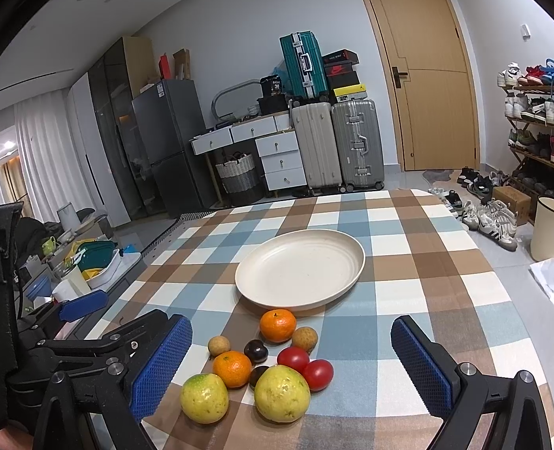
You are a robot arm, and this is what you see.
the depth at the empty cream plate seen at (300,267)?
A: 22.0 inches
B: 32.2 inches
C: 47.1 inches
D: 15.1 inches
D
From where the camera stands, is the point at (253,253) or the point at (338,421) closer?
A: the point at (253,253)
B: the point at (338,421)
B
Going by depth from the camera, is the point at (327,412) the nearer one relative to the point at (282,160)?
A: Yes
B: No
A
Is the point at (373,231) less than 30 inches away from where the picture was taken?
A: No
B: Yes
B
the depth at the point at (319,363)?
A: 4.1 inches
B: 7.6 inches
B
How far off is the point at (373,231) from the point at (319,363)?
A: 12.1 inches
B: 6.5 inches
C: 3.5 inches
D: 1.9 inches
A
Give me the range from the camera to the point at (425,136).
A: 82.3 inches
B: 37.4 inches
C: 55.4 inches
A
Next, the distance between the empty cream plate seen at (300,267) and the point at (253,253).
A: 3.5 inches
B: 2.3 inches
A
